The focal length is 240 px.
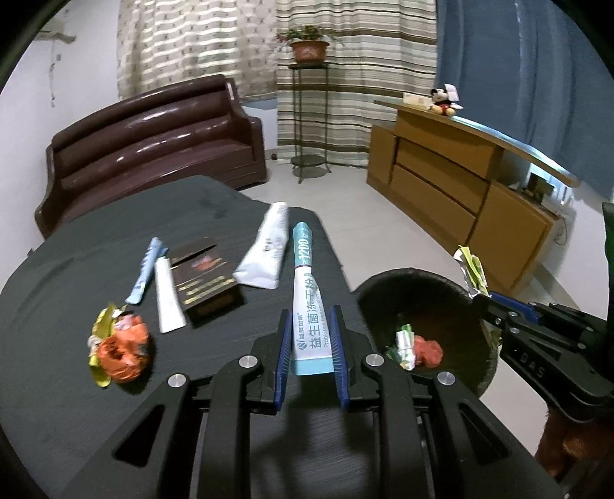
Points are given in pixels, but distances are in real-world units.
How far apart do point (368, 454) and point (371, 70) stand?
79.47 inches

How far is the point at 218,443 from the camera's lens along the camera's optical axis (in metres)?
0.04

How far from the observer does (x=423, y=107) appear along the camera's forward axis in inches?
39.86

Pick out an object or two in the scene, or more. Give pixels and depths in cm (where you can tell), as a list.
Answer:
- metal plant stand (309, 123): 172.4 cm
- wooden cabinet (460, 199): 91.2 cm
- black table (57, 291)
- bin (433, 291): 35.2 cm
- brown sofa (154, 150): 140.2 cm
- dark box (203, 278): 18.5 cm

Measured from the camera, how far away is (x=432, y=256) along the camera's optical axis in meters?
1.09

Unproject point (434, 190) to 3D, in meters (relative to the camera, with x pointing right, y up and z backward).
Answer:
(0.637, 0.351, -1.057)

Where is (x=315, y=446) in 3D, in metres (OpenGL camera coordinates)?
(0.003, -0.109, -0.105)

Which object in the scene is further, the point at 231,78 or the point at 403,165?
the point at 231,78

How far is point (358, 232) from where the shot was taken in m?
1.26

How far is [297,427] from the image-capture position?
0.12m

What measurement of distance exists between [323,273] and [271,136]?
7.119ft

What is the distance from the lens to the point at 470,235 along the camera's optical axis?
0.91 m

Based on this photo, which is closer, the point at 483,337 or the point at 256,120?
the point at 483,337

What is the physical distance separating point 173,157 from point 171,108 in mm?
479

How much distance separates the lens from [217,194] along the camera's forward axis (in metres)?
0.40

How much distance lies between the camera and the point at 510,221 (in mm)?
667

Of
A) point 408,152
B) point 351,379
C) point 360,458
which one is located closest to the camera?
point 351,379

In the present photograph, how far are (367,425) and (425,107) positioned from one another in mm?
1440
